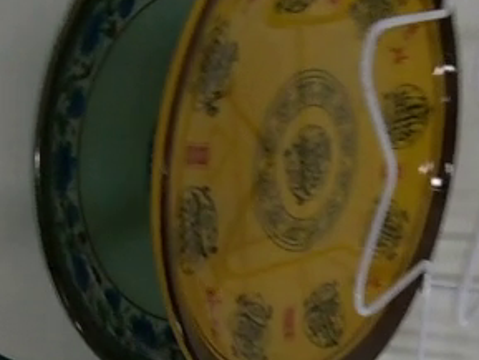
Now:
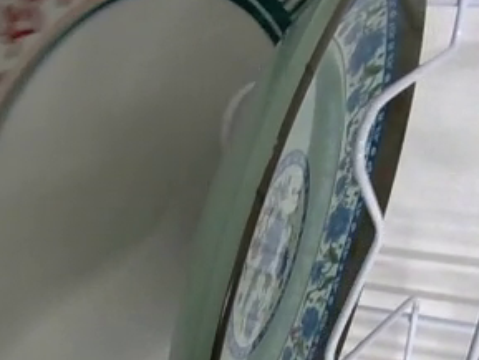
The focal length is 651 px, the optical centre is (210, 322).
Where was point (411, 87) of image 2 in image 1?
hidden
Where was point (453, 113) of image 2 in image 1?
hidden
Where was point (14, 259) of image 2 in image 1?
out of view
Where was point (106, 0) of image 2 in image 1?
out of view
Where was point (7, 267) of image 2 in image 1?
out of view
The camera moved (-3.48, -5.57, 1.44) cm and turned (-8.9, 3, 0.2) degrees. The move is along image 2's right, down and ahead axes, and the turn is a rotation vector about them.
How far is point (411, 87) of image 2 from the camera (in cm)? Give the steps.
In image 1: hidden, so can't triangulate
Depth by eye: about 19.9 cm
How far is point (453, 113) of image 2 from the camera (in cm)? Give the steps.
In image 1: hidden, so can't triangulate
Depth by eye: about 22.4 cm
